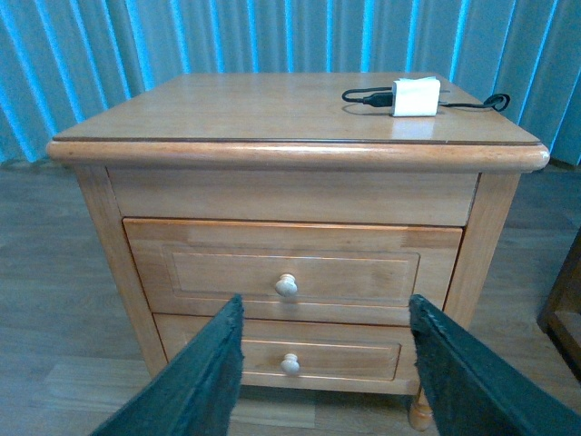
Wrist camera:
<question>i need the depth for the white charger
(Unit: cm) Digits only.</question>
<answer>38.9</answer>
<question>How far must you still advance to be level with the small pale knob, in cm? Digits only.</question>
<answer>24.8</answer>
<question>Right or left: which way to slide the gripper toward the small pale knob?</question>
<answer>left</answer>
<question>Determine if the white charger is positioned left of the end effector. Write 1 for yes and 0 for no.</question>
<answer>0</answer>
